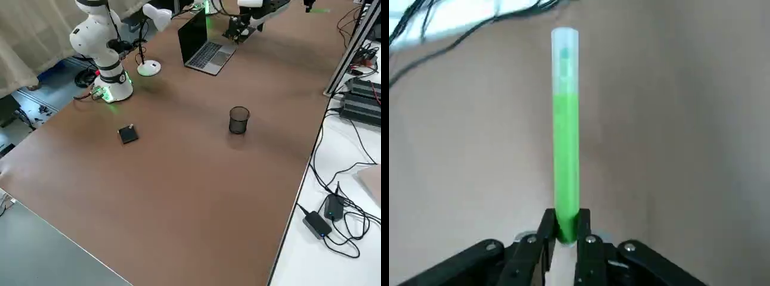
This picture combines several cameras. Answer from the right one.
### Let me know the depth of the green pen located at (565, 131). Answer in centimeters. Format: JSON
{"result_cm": 13.5}

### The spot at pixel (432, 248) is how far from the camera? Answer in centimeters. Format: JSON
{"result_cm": 34.6}

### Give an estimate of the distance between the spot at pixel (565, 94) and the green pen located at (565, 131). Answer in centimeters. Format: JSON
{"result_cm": 2.2}

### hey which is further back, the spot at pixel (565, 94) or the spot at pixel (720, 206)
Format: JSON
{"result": "spot at pixel (720, 206)"}

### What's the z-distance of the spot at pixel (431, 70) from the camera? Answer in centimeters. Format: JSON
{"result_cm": 36.6}

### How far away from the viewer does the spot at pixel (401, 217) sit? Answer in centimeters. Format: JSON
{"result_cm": 34.9}

